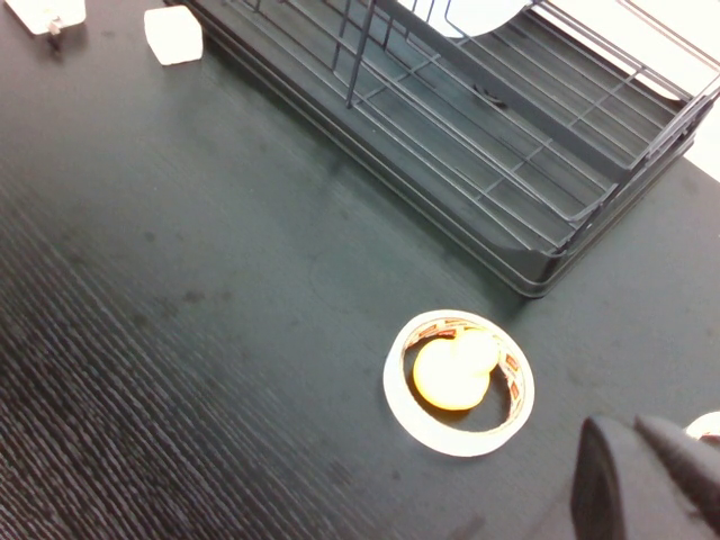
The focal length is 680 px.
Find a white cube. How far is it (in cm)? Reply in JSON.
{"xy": [173, 34], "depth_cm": 54.6}
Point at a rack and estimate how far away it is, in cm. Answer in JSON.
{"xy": [483, 147], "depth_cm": 55.6}
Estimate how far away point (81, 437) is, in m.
0.367
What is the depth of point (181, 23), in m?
0.547
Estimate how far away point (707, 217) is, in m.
0.579
